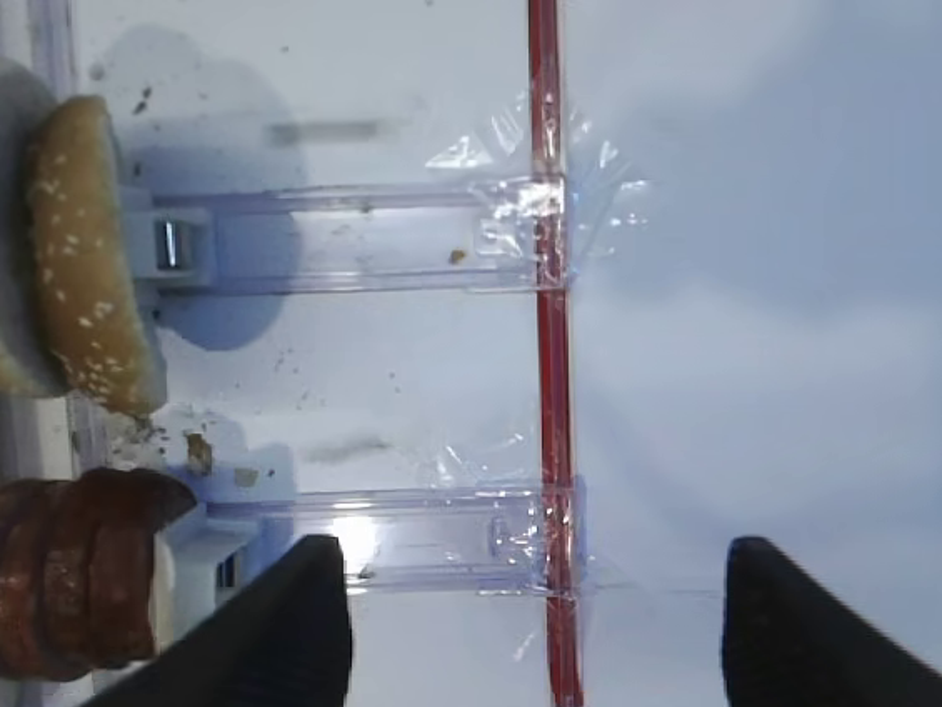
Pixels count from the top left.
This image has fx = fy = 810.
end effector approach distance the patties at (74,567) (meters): 0.10
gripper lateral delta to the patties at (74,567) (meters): left 0.13
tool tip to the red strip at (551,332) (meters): 0.17
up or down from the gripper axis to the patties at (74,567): down
